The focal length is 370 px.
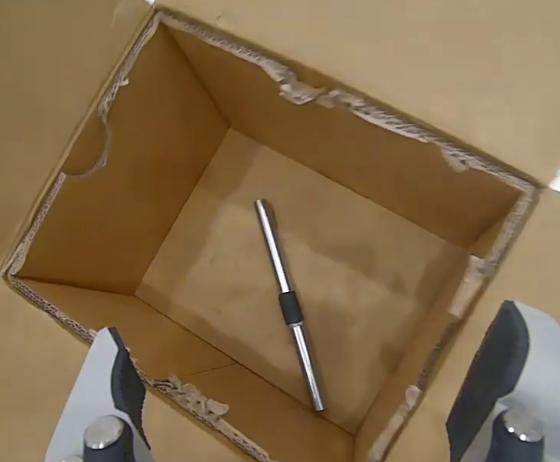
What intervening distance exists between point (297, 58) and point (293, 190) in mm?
164

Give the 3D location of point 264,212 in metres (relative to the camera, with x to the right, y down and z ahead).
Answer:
(-0.021, -0.014, 0.412)

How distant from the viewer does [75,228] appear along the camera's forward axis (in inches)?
13.49

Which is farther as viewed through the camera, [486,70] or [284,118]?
[284,118]

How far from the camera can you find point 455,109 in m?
0.241

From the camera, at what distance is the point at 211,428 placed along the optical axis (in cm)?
23.2

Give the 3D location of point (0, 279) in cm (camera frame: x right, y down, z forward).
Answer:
(-20.9, 3.8, 29.1)

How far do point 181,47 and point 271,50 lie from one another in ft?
0.349

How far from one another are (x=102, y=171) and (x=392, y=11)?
0.261 m

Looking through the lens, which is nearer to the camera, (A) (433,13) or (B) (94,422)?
(B) (94,422)

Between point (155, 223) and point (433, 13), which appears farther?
point (155, 223)

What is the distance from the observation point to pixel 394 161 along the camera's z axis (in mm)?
295

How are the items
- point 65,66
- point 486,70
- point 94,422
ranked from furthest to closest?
point 65,66 > point 486,70 > point 94,422

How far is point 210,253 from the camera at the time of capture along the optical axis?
0.423 meters

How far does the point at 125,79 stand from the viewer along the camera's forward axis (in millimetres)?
333

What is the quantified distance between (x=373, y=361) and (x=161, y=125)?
1.004 feet

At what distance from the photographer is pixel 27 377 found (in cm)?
25.7

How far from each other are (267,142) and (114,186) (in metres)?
0.160

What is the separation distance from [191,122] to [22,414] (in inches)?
11.38

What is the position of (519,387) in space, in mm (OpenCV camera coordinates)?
(55, 36, 77)

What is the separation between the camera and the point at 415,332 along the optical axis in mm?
347

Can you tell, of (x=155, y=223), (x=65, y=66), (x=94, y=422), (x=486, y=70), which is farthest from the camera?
(x=155, y=223)

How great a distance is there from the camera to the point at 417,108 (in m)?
0.249
